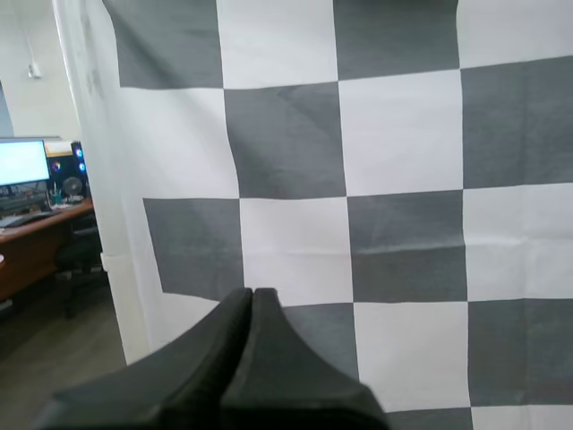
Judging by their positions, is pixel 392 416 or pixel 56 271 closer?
pixel 392 416

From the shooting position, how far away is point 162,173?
0.508 metres

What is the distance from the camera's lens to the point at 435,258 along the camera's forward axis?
0.482 metres

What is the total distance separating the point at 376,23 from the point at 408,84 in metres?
0.091

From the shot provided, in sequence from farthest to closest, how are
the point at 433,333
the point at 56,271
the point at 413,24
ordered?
1. the point at 56,271
2. the point at 433,333
3. the point at 413,24

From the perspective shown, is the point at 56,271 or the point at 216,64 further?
the point at 56,271

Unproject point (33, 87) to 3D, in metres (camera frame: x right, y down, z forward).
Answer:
(-2.744, -1.344, 3.648)

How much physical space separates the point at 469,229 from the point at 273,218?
27.1 cm

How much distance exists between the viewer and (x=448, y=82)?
452mm

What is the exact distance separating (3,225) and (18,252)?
0.259m

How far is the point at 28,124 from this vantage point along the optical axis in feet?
12.232

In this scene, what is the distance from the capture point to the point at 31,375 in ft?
6.550

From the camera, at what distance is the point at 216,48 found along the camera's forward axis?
478mm

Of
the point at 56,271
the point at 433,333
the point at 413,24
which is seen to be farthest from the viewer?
the point at 56,271

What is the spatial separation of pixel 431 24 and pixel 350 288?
0.372m

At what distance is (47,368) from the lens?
6.730 ft

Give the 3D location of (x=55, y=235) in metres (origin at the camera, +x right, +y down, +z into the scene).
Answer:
(-1.967, 0.174, 2.864)

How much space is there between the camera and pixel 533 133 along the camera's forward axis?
0.443 meters

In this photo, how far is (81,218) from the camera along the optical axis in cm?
298.8

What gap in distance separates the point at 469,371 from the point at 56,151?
13.482ft

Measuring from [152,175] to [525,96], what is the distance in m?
0.516

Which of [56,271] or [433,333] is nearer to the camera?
[433,333]

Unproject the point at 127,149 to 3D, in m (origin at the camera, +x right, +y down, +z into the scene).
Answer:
(-0.242, -0.095, 0.507)
